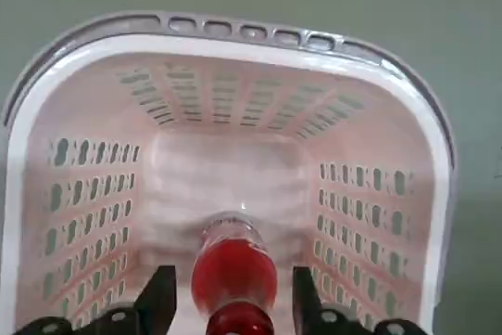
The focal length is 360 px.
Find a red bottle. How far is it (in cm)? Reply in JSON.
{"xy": [235, 277], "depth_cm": 17.7}
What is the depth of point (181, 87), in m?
0.198
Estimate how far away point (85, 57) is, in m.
0.142
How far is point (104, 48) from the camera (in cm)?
14.3
